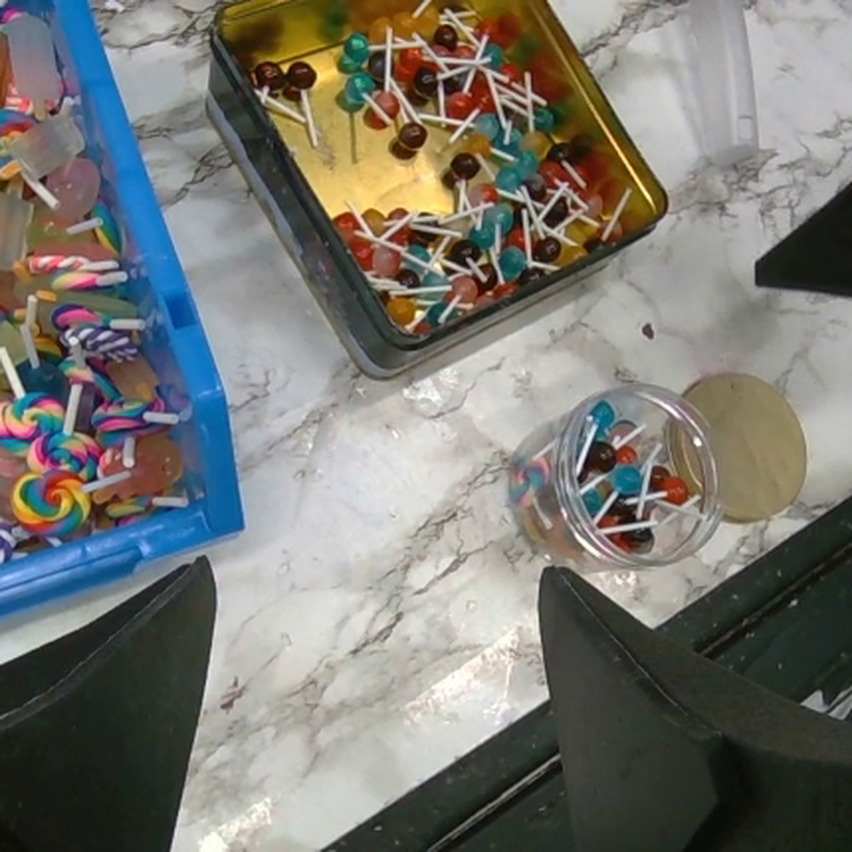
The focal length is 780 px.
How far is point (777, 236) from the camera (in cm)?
47.6
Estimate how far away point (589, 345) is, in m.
0.419
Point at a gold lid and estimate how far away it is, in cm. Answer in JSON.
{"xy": [753, 426], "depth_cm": 43.7}
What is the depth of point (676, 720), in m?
0.077
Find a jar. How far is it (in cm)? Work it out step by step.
Location: (613, 484)
Opposite edges: (511, 488), (716, 469)
Apparent size = √((716 - 511)² + (488 - 469)²) = 206 px
True size ≈ 9.5 cm
Depth = focal length × true size / apparent size = 780 × 9.5 / 206 = 36.0 cm
